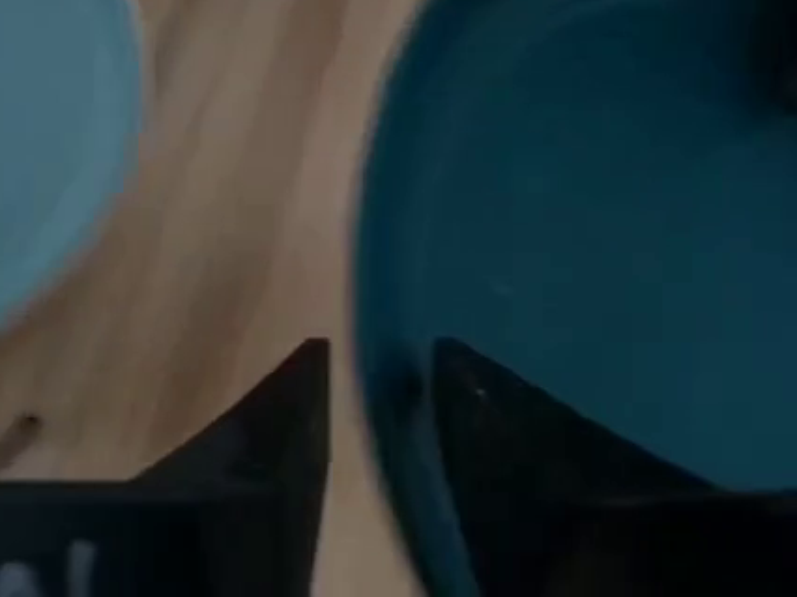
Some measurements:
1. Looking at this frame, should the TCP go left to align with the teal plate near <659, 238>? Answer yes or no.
No.
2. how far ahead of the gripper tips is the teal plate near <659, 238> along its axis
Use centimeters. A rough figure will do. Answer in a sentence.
Projected onto the approach axis, the distance from the fingertips to the teal plate near <659, 238> comes to 5 cm.
